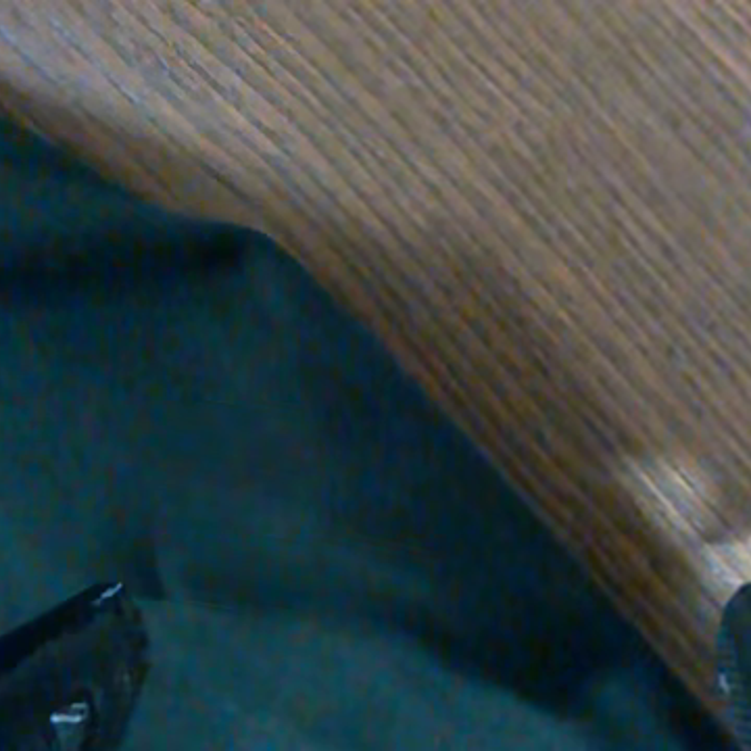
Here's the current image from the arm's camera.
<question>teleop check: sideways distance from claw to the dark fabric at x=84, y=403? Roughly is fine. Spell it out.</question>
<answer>six centimetres to the left</answer>
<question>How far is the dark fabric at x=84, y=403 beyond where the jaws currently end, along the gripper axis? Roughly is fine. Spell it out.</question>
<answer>three centimetres</answer>
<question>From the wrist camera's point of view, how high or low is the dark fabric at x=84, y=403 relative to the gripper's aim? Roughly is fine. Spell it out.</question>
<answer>two centimetres up</answer>
